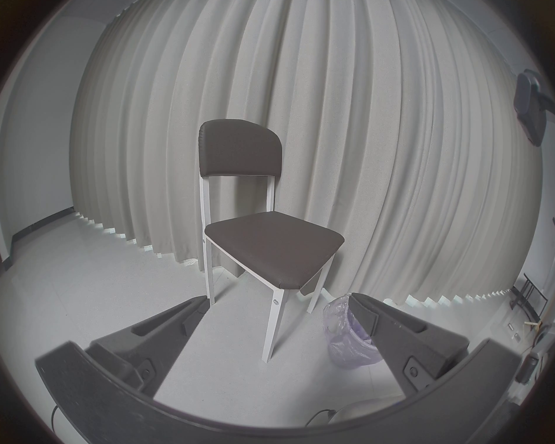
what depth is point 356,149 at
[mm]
~566 millimeters.
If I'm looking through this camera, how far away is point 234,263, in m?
~0.813 meters.
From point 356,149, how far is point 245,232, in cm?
~55.6 centimeters.
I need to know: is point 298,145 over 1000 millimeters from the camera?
No.
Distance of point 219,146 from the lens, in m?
~0.440 meters.
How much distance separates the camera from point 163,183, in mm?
~742 millimeters.
